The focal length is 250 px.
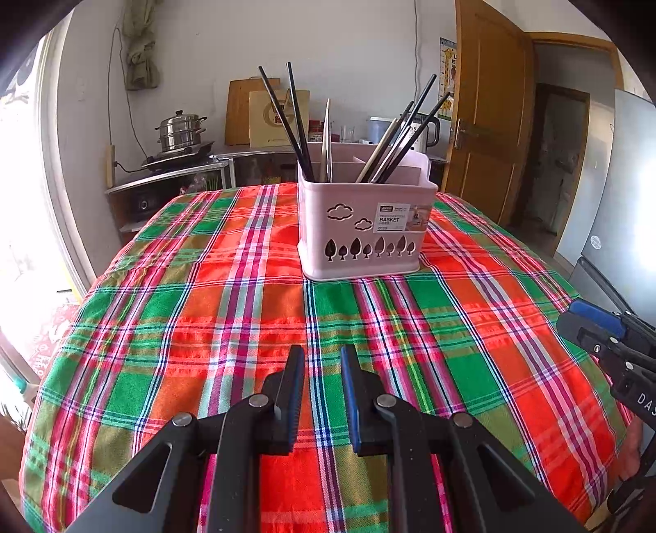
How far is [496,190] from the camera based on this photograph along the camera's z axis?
1344 mm

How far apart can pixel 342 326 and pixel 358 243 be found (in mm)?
95

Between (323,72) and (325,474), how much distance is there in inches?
68.63

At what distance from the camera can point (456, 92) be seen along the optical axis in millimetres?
909

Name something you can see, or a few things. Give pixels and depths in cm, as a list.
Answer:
- plaid tablecloth (246, 312): 23.4 cm
- steamer pot (180, 131): 95.8 cm
- pink utensil basket (361, 230): 25.7 cm

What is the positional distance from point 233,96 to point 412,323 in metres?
1.60

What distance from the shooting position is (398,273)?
0.30 metres

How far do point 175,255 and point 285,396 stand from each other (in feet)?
1.03

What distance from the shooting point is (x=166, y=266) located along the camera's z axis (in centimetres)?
28.9

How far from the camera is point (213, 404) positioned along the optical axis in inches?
6.18

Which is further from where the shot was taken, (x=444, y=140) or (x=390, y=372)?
(x=444, y=140)

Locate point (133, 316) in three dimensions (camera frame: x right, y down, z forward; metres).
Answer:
(-0.209, 0.032, 0.216)

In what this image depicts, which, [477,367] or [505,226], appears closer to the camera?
[477,367]

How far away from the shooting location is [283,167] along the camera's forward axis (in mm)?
1368

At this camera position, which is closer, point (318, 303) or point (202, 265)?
point (318, 303)

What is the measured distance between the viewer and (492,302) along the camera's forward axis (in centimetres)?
25.9

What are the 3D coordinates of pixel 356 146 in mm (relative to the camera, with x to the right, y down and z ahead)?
(41, -179, 285)

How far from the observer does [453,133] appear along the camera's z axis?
3.474ft
